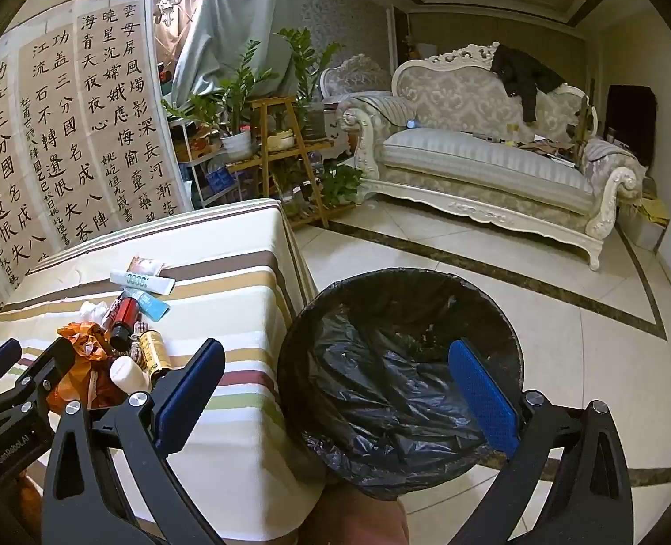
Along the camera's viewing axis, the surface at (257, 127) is 1.25 m out.
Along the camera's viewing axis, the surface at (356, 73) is 2.74 m out.
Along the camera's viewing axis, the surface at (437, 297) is 0.36 m out.
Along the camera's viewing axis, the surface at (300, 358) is 0.31 m out.
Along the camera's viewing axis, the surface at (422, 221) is 1.54 m out.
